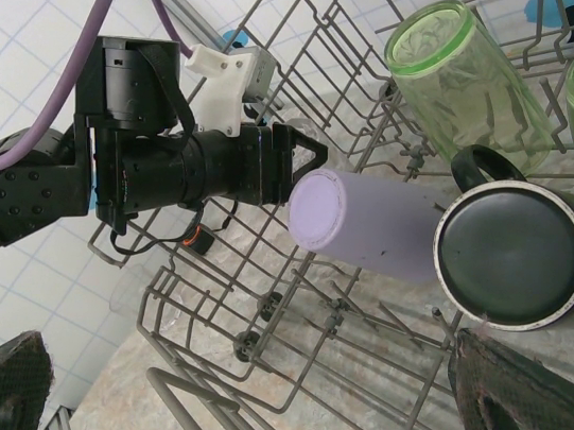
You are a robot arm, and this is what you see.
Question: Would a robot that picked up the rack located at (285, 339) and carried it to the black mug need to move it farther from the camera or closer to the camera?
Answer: Closer

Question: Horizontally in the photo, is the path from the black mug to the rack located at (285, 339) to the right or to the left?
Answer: Left

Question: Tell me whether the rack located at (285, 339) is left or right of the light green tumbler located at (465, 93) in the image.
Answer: Left

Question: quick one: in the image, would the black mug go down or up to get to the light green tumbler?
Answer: Up

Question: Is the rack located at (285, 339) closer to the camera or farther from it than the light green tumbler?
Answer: Farther

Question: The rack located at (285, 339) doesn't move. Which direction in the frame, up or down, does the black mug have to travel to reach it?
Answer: Down

